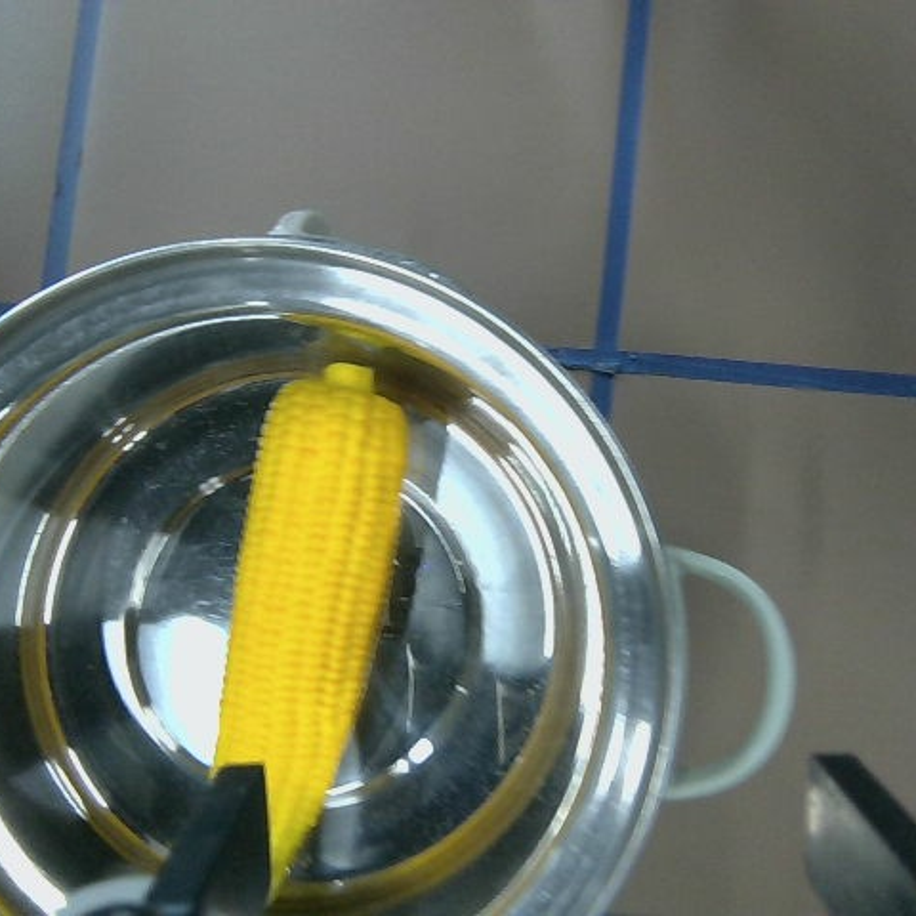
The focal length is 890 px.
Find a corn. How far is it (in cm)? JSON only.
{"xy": [319, 539], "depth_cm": 27.5}
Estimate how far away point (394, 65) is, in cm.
39.2
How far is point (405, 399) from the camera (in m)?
0.30
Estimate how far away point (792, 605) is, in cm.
37.3
